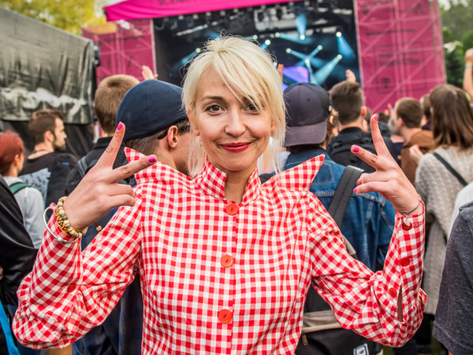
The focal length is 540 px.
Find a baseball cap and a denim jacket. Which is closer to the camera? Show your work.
Baseball cap: pixel (150, 108), depth ≈ 144.5 cm
Denim jacket: pixel (357, 214), depth ≈ 171.6 cm
Comparison: 144.5 < 171.6
Answer: baseball cap
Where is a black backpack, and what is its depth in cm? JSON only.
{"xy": [323, 329], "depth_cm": 148.6}
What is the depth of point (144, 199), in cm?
114.2
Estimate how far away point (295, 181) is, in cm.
122.6
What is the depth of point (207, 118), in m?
1.16
